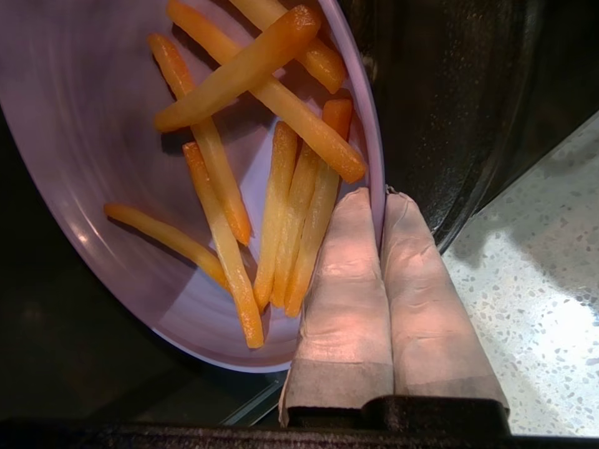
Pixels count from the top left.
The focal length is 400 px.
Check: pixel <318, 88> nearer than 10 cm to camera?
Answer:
No.
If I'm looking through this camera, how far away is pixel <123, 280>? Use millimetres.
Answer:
225 mm.
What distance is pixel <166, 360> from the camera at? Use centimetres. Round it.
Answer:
27 cm.
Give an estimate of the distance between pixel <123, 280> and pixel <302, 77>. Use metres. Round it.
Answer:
0.15 m.
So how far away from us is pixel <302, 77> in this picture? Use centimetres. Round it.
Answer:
14 cm.
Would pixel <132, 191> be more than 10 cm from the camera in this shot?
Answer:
Yes.
